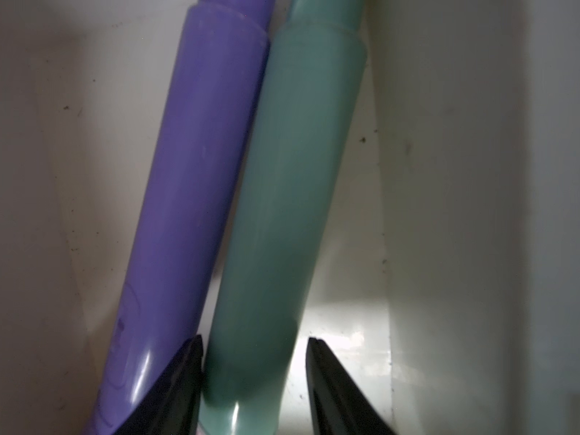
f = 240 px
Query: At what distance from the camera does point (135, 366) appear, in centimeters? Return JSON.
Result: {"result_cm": 8.5}
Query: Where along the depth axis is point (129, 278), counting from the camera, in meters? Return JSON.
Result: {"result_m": 0.086}
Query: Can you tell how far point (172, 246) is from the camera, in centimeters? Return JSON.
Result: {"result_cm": 8.3}
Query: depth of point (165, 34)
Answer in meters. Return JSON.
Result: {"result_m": 0.102}
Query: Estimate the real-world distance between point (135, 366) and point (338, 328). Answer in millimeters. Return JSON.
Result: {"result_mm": 91}
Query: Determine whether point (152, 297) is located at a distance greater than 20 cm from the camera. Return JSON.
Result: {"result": false}
